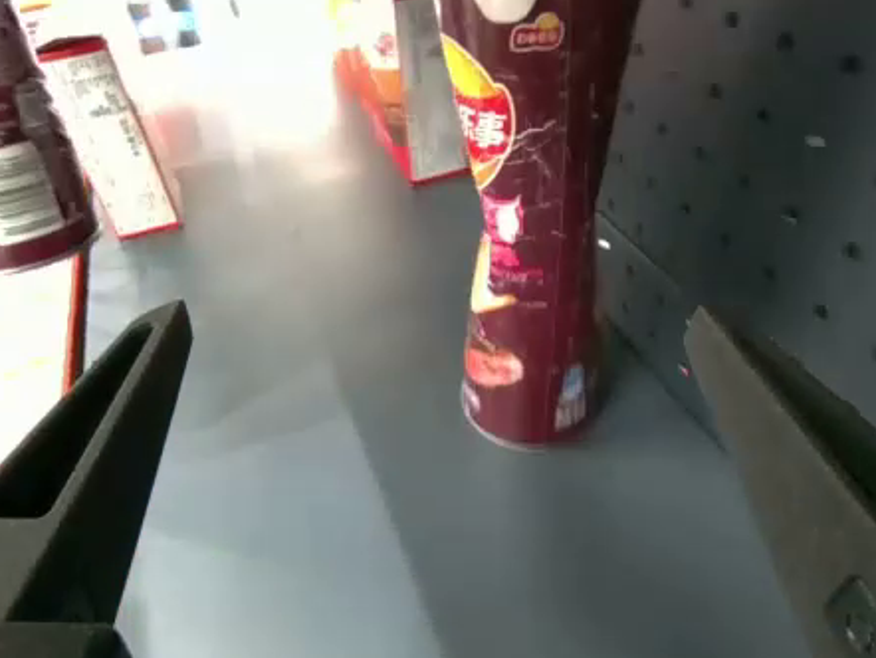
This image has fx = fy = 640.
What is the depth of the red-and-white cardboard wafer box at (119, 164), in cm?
40.3
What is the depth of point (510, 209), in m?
0.22
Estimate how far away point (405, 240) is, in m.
0.45
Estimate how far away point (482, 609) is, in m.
0.26
